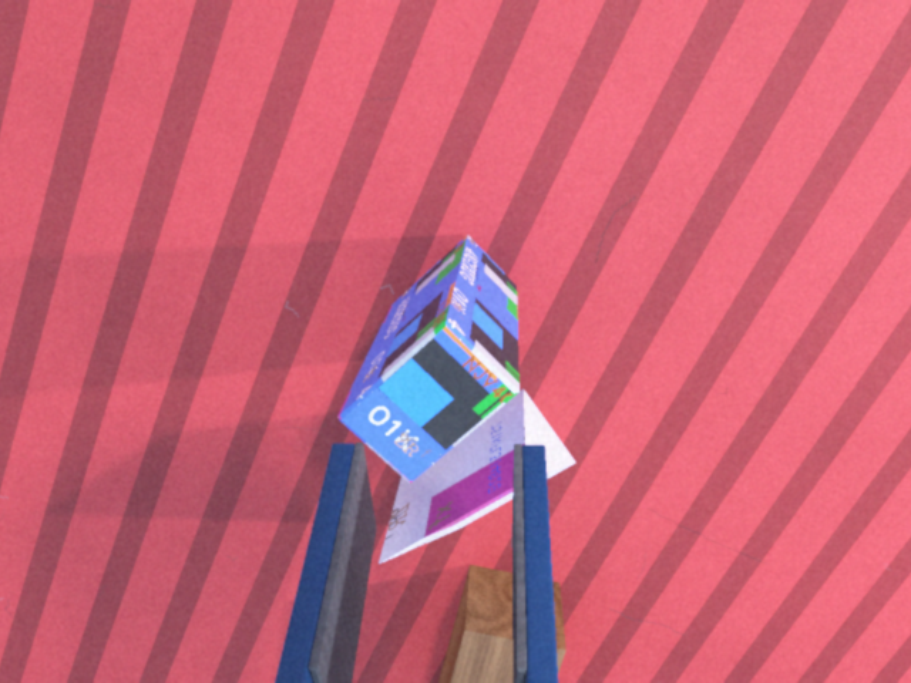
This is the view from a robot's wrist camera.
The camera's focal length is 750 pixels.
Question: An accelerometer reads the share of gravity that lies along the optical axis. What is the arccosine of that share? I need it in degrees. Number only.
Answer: 21

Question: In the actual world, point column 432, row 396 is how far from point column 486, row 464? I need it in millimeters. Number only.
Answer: 59

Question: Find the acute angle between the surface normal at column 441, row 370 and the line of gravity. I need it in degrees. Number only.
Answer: 0

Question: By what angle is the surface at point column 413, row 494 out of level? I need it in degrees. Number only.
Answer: 90

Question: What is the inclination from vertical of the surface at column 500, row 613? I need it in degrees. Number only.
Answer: 0

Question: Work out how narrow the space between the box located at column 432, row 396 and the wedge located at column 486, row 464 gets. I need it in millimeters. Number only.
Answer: 24

